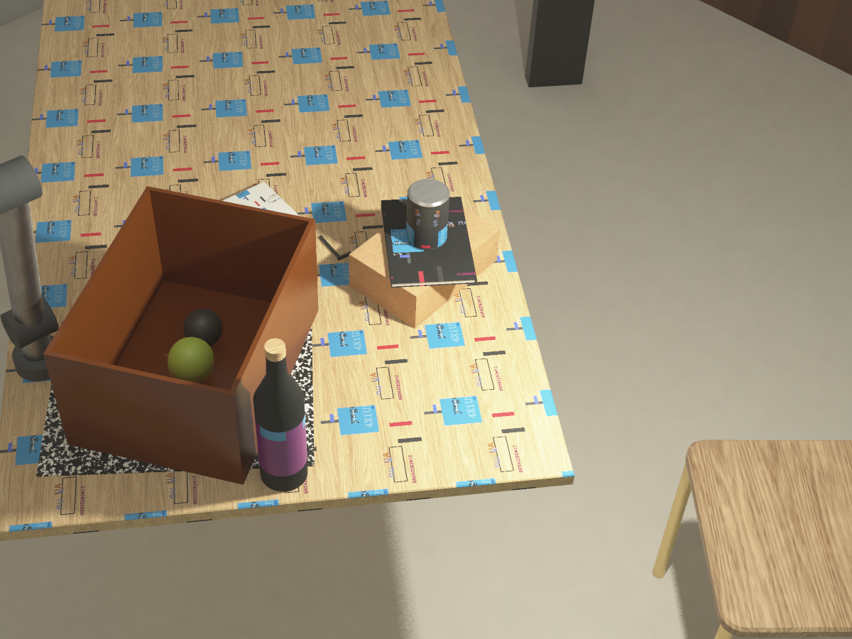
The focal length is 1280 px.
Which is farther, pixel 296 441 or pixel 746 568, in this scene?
pixel 746 568

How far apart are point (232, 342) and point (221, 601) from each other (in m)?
0.843

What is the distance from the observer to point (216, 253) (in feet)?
7.378

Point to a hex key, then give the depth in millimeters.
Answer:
(333, 250), 2403 millimeters

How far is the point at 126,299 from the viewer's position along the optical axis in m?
2.173

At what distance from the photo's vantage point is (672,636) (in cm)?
281.3

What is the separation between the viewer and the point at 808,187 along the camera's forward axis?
3887 mm

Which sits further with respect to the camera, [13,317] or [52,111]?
[52,111]

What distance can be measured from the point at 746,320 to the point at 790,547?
115.0cm

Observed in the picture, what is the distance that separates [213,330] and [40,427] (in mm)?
324

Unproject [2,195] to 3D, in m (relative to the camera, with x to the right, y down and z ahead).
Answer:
(-0.592, -0.173, 1.788)

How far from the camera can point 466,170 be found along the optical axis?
2589mm

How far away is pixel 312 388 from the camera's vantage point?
7.133ft

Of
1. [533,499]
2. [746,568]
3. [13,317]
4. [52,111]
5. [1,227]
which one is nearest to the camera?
[1,227]

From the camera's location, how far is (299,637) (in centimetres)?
277.7

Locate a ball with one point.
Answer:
(203,326)

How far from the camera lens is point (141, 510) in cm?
199.4

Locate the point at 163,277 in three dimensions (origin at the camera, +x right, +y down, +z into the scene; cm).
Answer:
(-47.7, -7.7, 232.8)

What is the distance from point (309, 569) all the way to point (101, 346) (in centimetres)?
98.5
